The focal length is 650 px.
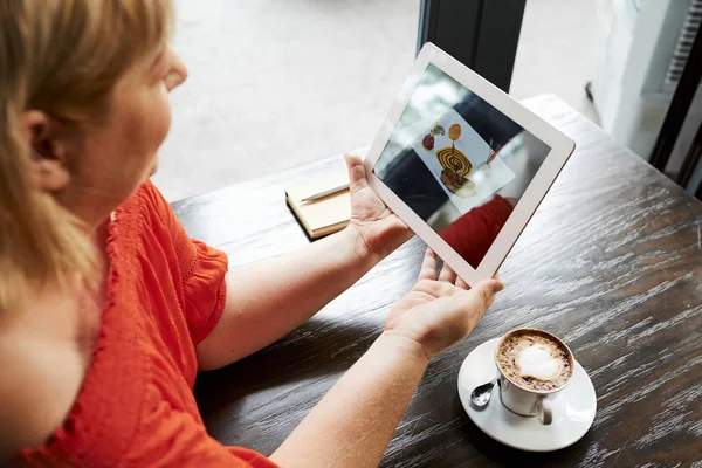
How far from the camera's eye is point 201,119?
2.51m

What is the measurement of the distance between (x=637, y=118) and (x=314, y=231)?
1.44m

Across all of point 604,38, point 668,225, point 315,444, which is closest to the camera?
point 315,444

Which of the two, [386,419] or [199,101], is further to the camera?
[199,101]

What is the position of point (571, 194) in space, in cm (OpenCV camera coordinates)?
(37, -7, 107)

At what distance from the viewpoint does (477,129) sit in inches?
32.7

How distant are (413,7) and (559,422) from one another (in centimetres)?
169

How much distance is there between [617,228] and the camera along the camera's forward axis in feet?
3.31

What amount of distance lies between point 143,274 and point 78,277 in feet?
0.30

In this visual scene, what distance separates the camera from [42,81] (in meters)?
0.46

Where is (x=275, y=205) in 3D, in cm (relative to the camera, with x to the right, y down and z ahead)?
(-12, -5, 106)

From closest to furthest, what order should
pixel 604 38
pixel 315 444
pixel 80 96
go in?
pixel 80 96 < pixel 315 444 < pixel 604 38

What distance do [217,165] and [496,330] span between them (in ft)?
5.51

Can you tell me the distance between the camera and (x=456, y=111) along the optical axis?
0.85 metres

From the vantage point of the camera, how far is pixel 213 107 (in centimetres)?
255

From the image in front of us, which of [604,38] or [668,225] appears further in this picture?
[604,38]

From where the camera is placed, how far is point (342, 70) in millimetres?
2656

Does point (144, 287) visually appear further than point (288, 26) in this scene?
No

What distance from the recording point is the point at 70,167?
520 mm

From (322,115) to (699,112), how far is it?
4.27 ft

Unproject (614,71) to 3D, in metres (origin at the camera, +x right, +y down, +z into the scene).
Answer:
(0.89, -0.55, 2.19)

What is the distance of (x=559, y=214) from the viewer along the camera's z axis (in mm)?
1040

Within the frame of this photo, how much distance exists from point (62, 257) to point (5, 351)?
9 centimetres
